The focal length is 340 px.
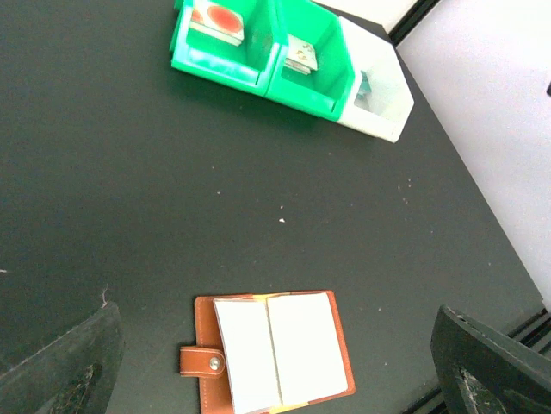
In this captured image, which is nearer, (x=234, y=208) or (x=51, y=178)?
(x=51, y=178)

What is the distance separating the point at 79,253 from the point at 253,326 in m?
0.161

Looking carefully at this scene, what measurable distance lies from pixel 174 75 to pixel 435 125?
1.801ft

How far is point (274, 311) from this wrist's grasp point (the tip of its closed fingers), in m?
0.240

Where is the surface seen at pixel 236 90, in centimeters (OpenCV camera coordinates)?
(-5.4, -16.0, 45.6)

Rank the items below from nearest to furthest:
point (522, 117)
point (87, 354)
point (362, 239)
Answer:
point (87, 354) < point (362, 239) < point (522, 117)

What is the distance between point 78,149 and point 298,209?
9.48 inches

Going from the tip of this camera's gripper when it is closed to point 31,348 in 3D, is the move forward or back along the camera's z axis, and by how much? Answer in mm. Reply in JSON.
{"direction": "back", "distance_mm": 29}

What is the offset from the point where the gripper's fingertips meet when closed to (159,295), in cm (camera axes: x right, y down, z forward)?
(-10.1, 4.1, 19.4)

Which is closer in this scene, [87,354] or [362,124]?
[87,354]

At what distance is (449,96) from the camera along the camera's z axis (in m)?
0.780

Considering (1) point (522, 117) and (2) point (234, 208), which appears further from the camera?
(1) point (522, 117)

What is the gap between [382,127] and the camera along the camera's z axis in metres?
0.533

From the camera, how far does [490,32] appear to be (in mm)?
701

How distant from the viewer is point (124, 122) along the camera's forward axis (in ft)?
1.148

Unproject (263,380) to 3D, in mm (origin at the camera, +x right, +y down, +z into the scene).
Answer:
(-11, 148, 290)

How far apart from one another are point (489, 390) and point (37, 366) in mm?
93

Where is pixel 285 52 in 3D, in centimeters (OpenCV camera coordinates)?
(1.1, -19.6, 42.0)

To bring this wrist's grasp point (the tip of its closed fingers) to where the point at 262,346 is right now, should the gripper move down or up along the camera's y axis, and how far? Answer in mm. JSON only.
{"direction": "down", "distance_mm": 90}

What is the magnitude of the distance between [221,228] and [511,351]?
0.987 ft

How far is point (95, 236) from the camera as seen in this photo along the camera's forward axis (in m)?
0.286

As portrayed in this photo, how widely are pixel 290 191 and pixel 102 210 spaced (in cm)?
21.2

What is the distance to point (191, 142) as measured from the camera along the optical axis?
0.380 meters

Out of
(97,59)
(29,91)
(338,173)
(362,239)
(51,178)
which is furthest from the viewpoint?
(338,173)

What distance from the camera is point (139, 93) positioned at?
1.233ft

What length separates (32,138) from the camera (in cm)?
29.7

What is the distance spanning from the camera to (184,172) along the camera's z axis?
1.176 ft
